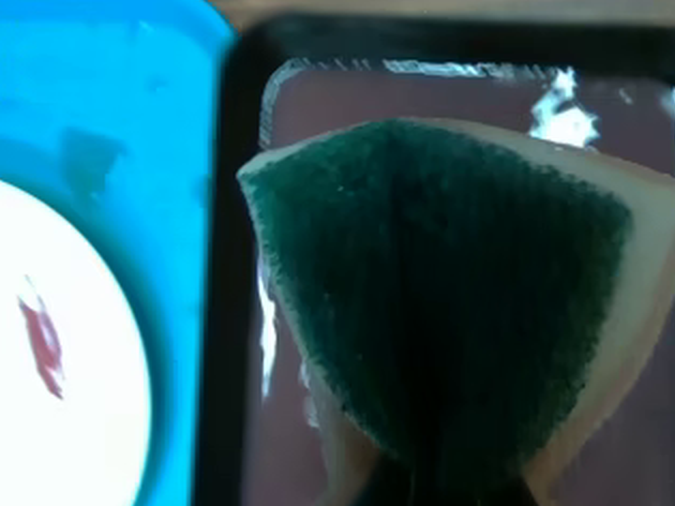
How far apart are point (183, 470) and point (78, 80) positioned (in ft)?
0.539

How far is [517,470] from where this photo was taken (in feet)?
0.254

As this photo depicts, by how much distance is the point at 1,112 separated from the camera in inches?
12.14

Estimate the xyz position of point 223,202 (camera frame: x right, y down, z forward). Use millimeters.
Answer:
(-40, -19, 262)

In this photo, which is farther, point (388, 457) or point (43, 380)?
point (43, 380)

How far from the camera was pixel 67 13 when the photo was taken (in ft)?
0.994

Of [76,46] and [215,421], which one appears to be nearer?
[215,421]

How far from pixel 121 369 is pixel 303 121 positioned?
0.121 m

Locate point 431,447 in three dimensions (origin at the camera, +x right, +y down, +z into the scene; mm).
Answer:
(11, 22, 78)

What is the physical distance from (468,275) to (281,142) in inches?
8.57

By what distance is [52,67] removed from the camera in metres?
0.306

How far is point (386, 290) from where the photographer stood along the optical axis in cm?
7.8

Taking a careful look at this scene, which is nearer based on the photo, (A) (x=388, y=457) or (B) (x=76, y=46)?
(A) (x=388, y=457)

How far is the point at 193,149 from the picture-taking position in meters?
0.294

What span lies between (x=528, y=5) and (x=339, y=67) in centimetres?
8.2

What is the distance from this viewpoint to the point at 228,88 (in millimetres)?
257

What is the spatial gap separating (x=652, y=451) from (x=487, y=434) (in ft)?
0.707

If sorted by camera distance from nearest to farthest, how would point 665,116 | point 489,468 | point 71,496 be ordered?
point 489,468, point 665,116, point 71,496

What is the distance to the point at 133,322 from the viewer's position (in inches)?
11.36

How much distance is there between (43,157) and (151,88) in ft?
0.171

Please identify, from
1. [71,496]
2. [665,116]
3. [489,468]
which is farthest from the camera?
[71,496]

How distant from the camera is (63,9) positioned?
0.989 ft

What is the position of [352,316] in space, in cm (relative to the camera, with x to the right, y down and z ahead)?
(0.2, 0.7, 7.9)
